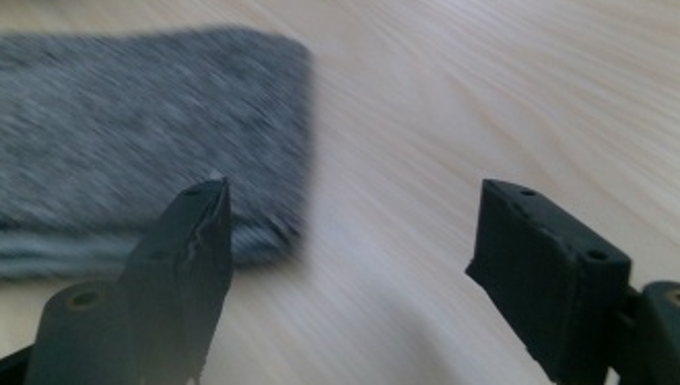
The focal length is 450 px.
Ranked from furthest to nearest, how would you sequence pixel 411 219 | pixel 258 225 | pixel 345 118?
pixel 345 118
pixel 411 219
pixel 258 225

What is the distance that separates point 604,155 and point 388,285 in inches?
3.94

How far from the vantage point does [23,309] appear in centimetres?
14.4

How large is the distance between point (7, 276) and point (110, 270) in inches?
1.55

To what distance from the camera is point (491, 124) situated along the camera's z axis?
0.185m

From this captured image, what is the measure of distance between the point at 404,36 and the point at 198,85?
10.2 centimetres

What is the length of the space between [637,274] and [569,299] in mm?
99

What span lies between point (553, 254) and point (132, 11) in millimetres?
236

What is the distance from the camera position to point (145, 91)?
169 mm

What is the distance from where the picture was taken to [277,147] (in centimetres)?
15.9

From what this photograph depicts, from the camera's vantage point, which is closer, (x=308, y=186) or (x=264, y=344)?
(x=264, y=344)

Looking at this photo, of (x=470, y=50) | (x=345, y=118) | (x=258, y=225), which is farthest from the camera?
(x=470, y=50)

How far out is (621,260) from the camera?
70 mm

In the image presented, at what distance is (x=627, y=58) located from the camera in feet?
0.668

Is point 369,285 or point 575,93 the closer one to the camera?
point 369,285

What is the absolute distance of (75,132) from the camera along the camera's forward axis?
6.17 inches

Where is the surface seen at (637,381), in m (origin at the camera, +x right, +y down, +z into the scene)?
(0.043, 0.027, 0.068)

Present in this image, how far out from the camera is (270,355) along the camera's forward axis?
0.450ft

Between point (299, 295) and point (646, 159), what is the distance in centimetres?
14.0

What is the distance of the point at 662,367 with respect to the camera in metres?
0.060

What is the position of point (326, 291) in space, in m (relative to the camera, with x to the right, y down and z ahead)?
(-0.005, 0.032, 0.148)

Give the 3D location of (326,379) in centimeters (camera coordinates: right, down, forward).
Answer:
(-0.4, 5.6, 13.4)

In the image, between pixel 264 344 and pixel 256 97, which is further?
pixel 256 97
